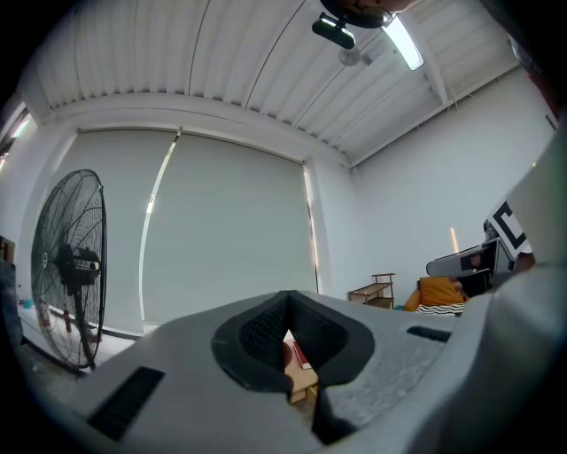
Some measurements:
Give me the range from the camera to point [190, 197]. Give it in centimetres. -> 105
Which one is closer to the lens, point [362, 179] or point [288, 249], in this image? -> point [288, 249]
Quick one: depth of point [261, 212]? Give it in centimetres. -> 139
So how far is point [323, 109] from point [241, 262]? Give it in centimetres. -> 206
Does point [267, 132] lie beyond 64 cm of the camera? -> yep
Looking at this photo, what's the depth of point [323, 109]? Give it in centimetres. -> 138
